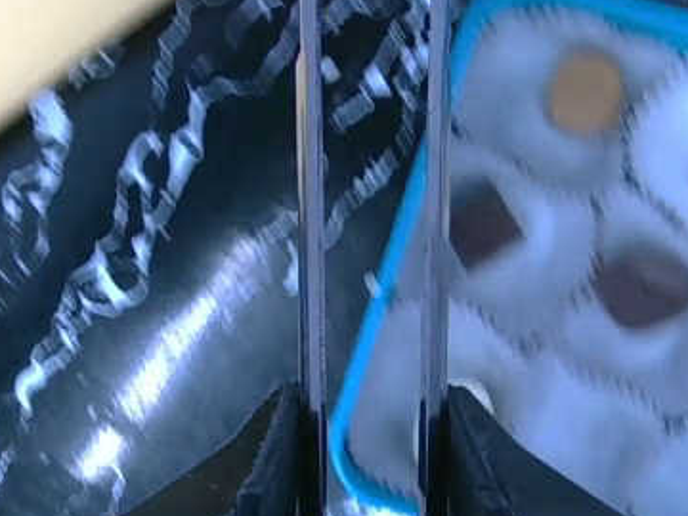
Would you say the chocolate seen at (x=645, y=287) is wider than 1.9 cm? Write 1 for yes and 0 for no.
1

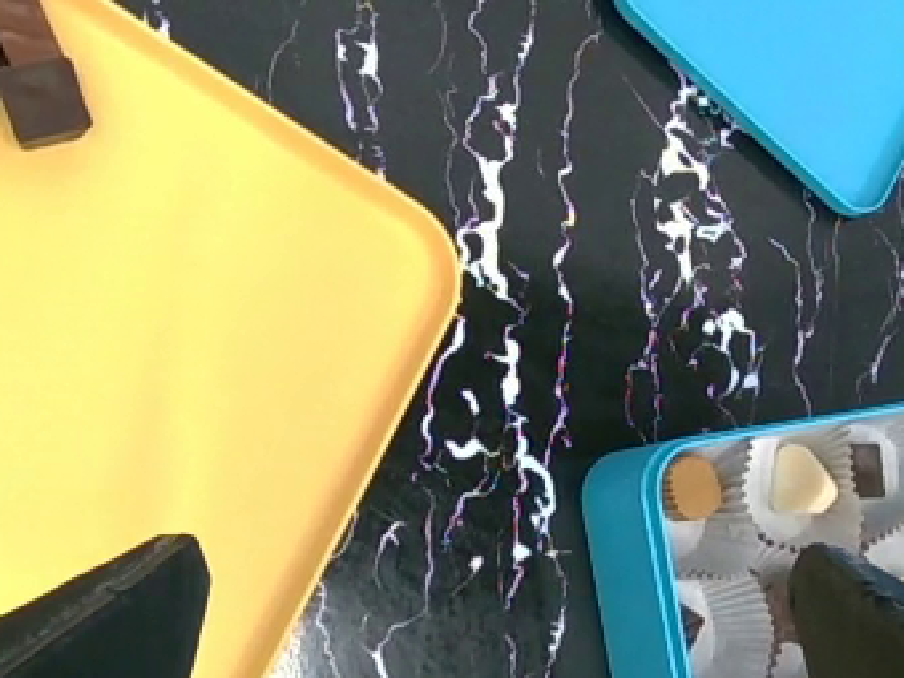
Would you say the dark brown chocolate seen at (x=43, y=94) is wider than 6 cm? Write 1 for yes and 0 for no.
0

